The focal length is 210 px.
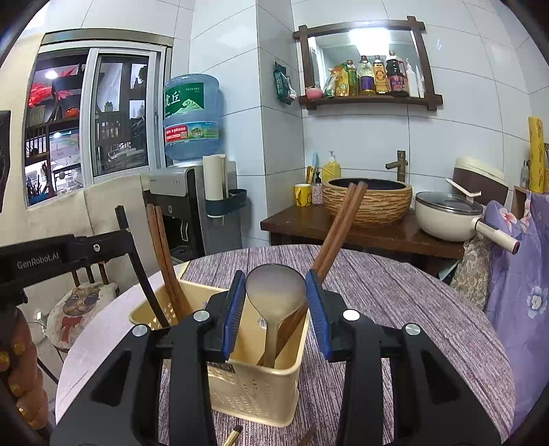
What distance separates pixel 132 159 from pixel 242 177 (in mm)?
581

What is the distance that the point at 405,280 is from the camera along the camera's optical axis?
0.399 m

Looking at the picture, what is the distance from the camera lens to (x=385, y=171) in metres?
0.959

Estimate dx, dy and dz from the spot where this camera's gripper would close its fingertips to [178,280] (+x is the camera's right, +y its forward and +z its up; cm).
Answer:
(-9.9, 6.3, -2.3)

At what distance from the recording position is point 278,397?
4.61 inches

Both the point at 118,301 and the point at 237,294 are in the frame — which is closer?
the point at 237,294

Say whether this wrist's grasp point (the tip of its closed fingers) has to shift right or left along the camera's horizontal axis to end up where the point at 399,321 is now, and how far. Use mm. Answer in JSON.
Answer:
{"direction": "right", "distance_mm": 215}

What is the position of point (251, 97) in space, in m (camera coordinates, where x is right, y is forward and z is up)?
(-0.100, 0.789, 0.533)

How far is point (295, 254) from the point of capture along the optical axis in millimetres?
562

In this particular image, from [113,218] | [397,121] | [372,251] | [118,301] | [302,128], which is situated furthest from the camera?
[302,128]

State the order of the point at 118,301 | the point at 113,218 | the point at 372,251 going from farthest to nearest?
1. the point at 113,218
2. the point at 372,251
3. the point at 118,301

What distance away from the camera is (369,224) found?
2.333 feet

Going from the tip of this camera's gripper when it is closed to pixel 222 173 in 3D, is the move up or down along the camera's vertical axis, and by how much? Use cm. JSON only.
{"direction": "up", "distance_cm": 21.5}

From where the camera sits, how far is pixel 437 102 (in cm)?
66.4

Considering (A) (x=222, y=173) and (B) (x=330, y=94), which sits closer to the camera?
(A) (x=222, y=173)

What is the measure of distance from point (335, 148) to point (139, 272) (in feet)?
3.643

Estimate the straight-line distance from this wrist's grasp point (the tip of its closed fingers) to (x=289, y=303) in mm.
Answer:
18

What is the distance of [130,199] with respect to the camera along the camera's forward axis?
81.6 centimetres

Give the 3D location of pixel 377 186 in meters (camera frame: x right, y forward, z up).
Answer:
(0.481, 0.896, 0.163)

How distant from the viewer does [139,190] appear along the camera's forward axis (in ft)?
2.816

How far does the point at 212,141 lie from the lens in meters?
0.839

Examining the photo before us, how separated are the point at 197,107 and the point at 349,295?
33.08 inches

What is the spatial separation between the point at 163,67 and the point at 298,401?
137.2 cm

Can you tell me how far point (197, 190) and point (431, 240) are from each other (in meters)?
0.865

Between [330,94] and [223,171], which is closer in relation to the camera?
[223,171]

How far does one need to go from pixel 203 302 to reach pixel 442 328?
0.379 m

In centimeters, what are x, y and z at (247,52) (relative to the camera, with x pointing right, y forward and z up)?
(-12.4, 72.2, 76.3)
